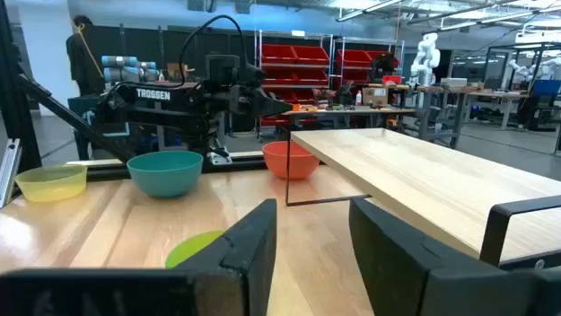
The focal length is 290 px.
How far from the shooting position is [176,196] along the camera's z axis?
59.5 centimetres

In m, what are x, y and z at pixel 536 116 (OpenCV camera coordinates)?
(4.495, -0.733, 5.063)

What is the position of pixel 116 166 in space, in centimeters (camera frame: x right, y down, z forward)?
(-40.6, 2.1, 71.9)

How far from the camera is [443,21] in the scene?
500.0 centimetres

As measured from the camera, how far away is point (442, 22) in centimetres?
493.4

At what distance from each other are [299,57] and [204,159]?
384.6cm

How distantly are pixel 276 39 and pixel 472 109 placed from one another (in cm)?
419.5

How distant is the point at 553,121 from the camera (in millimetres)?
4952

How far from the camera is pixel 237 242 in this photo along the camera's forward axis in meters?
0.07

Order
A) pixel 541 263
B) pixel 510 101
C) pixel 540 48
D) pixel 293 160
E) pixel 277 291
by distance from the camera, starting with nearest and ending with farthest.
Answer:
1. pixel 541 263
2. pixel 277 291
3. pixel 293 160
4. pixel 540 48
5. pixel 510 101

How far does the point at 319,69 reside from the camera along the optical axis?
4.35m

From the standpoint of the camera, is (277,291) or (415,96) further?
(415,96)

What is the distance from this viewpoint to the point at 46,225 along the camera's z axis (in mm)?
478

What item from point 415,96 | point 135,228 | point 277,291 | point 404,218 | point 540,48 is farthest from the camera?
point 540,48

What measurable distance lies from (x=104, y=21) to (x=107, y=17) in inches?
2.56

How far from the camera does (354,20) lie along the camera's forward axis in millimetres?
4941

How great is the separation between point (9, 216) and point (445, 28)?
598.8 cm

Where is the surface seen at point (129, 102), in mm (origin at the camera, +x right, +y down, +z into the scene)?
(-371, -136, 717)

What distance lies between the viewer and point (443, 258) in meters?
0.06

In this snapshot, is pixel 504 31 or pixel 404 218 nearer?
pixel 404 218

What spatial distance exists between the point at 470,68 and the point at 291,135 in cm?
585.0

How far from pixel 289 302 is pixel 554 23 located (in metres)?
6.86

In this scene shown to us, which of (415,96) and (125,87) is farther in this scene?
(415,96)
